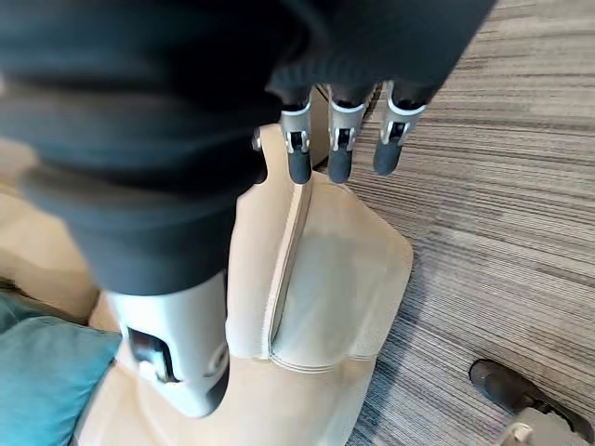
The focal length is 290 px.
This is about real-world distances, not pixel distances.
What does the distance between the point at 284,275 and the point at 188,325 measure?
24.2 centimetres

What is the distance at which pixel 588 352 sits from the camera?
0.451 m

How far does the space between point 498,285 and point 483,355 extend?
12.8cm

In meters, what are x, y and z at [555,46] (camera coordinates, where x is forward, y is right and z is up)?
(0.558, 0.525, 0.366)

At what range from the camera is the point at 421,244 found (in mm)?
621

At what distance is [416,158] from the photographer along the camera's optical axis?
66.1 cm

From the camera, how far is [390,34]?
2.37 inches

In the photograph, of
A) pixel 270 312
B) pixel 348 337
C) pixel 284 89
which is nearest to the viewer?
pixel 284 89

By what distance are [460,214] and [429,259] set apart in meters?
0.109

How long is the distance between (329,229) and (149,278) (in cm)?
29.9

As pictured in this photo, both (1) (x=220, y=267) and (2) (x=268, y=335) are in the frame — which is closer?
(1) (x=220, y=267)

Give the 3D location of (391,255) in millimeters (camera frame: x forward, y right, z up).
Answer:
(517, 190, -34)

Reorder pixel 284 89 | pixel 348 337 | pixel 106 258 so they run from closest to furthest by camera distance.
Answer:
1. pixel 106 258
2. pixel 284 89
3. pixel 348 337

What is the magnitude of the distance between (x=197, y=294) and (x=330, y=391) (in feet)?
1.485

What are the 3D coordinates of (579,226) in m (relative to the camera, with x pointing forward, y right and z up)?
(0.491, 0.496, 0.017)

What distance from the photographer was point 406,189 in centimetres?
66.0

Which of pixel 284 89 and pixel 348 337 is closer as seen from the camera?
pixel 284 89

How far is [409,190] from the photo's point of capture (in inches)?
25.78

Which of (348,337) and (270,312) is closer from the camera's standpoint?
(270,312)

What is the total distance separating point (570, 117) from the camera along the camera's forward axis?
20.70 inches

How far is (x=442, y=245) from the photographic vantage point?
0.600 meters

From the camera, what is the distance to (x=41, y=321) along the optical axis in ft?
2.052

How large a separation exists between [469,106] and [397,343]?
1.712ft
